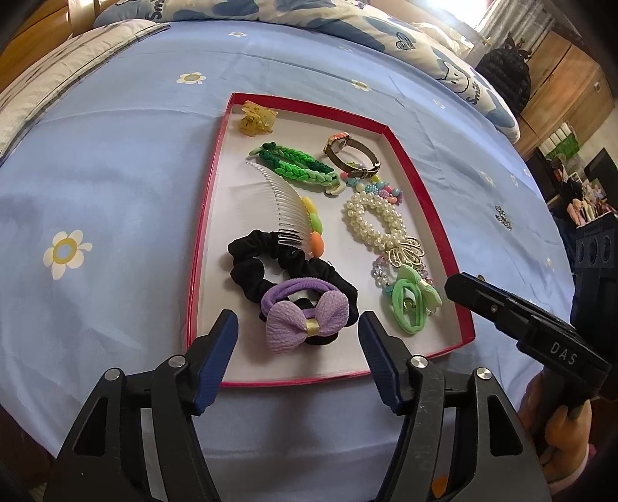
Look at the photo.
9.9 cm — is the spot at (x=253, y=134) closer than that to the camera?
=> No.
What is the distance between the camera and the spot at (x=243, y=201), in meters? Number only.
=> 0.188
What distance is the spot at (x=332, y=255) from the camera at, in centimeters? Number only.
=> 18.8
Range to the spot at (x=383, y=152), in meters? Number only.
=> 0.287
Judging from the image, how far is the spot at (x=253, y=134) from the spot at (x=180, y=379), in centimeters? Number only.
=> 23.8
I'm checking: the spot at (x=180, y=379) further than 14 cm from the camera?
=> No.
